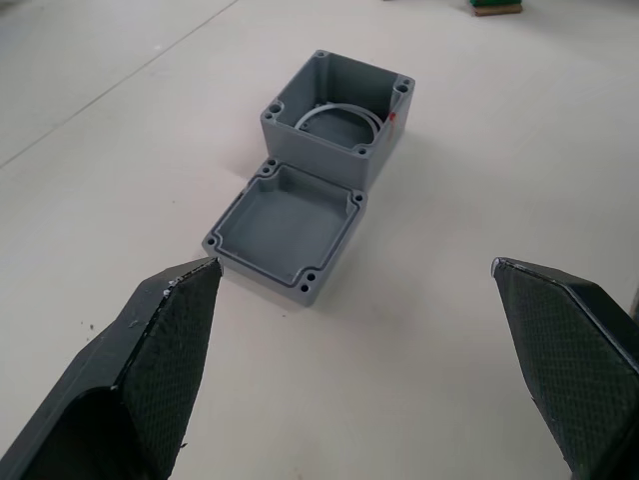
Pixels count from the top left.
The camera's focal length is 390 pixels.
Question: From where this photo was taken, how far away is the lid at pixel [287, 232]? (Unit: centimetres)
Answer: 24.5 centimetres.

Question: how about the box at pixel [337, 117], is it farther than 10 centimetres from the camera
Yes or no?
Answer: Yes.

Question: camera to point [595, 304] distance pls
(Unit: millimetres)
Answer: 69 millimetres.

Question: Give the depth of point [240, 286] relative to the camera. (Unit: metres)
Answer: 0.234 metres.

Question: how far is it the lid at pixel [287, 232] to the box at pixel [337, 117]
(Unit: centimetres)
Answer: 9.8 centimetres.

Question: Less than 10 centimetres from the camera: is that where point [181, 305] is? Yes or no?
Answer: Yes.

